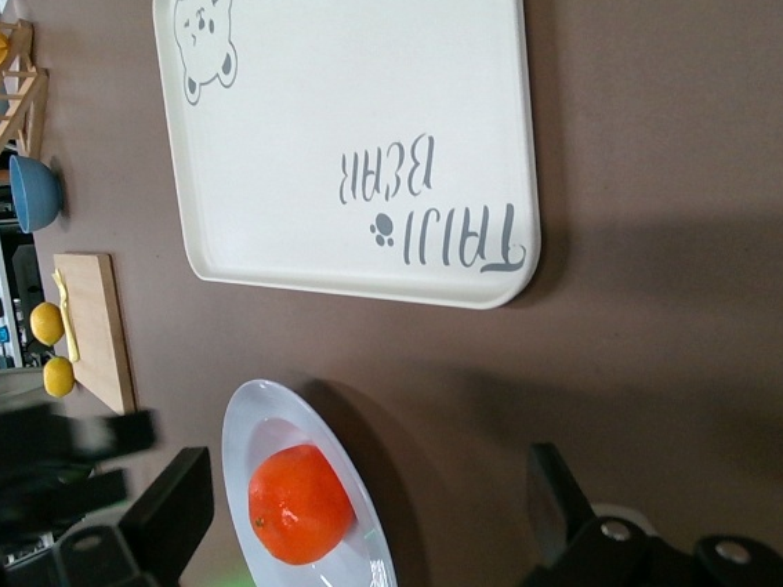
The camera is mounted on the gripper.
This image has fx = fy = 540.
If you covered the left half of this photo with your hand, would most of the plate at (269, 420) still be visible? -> no
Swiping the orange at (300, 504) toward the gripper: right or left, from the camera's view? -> right
